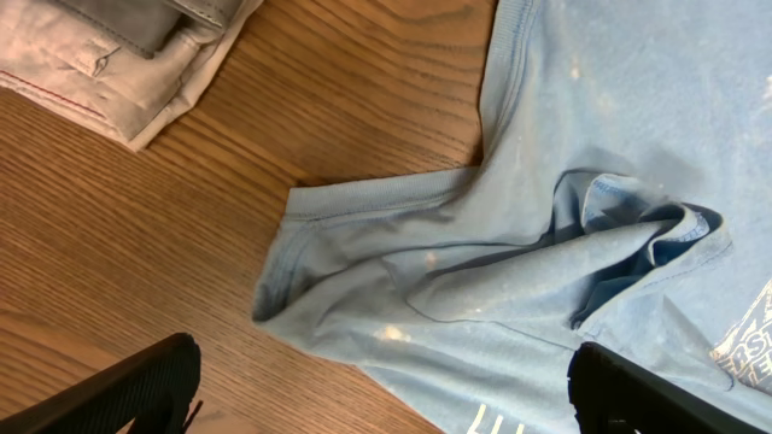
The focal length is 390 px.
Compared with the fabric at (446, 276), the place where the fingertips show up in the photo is lower.
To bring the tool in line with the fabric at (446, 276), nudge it right.
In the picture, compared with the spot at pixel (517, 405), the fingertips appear higher.
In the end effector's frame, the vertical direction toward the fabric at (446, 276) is down.
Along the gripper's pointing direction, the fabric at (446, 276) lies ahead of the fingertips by 11.9cm.
